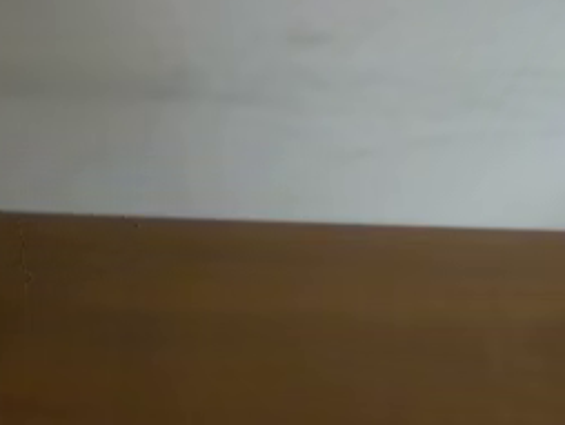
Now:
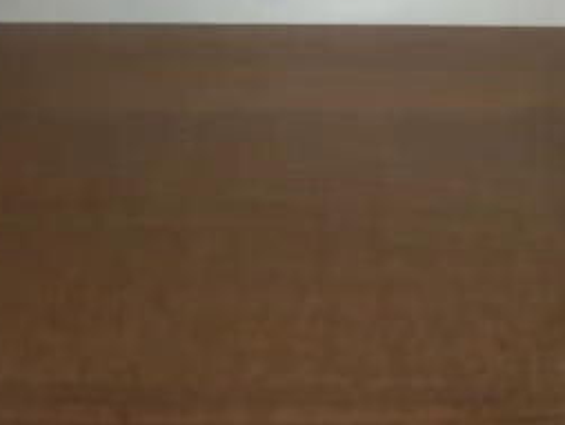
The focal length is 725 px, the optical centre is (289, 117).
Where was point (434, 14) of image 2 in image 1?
[455, 215]
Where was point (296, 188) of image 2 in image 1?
[320, 399]
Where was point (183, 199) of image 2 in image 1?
[210, 408]
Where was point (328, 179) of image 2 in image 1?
[351, 390]
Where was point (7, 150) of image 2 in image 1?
[44, 348]
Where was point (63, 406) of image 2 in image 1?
out of view
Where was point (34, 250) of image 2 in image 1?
out of view
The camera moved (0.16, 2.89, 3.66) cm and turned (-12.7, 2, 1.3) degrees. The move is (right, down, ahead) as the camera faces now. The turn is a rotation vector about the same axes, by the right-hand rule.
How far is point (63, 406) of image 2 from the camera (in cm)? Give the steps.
Match in image 1: out of view, so can't triangulate
Estimated depth ≈ 29.3 cm
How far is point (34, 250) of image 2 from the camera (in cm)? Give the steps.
Match in image 1: out of view, so can't triangulate
Estimated depth ≈ 37.8 cm
